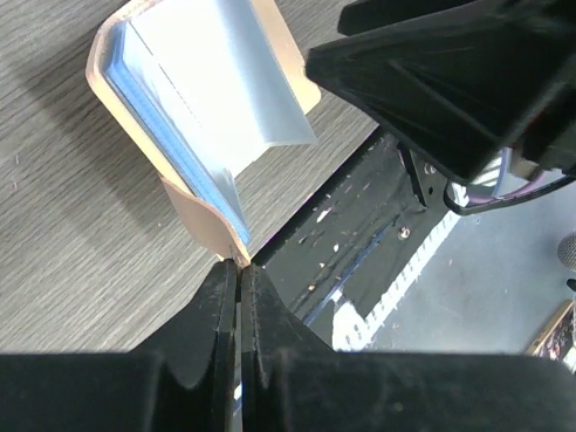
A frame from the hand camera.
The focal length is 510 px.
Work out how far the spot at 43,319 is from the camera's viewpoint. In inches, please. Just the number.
8.5
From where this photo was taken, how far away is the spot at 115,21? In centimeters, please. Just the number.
21.2
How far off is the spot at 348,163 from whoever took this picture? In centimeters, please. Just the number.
35.7
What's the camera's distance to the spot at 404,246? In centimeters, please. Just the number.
41.0
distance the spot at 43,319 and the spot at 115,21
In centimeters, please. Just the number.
13.5
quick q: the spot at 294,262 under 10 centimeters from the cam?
No.
